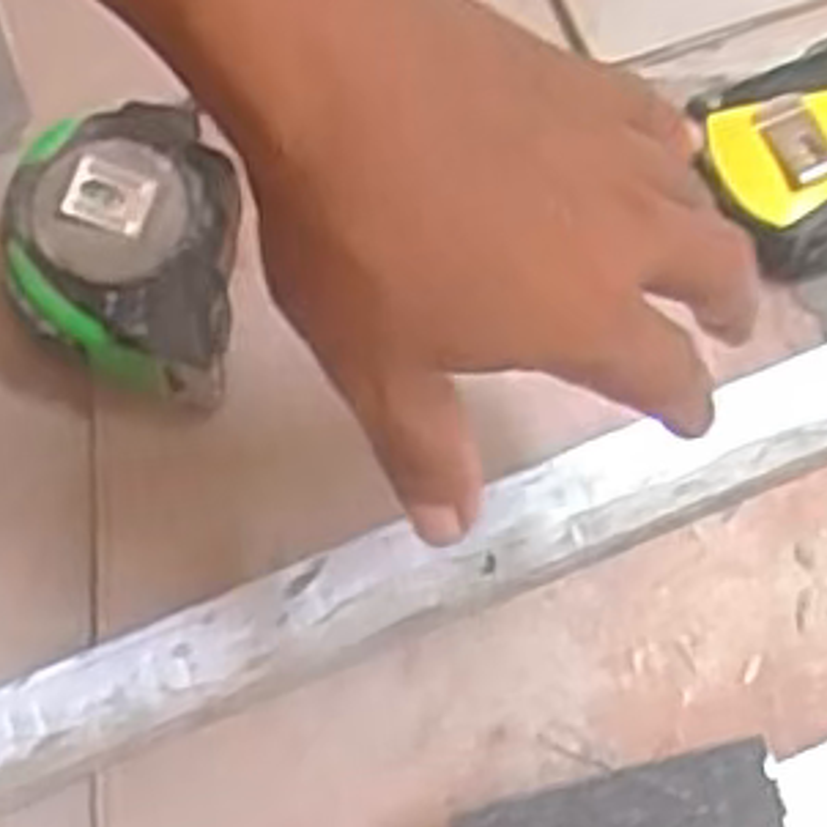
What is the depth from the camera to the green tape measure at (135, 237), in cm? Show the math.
Edges: (139, 100), (139, 389)
Physical size parallel to the image plane ≈ 9.7 cm
Size in the image = 389 - 100 = 289 px
Focal length ≈ 1560 px
Depth = focal length · physical size / size in the image = 1560 · 9.7 / 289 = 52.4 cm
